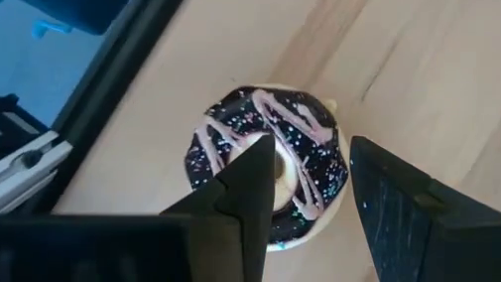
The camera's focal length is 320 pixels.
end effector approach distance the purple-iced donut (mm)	48
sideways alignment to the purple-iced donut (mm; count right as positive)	-23
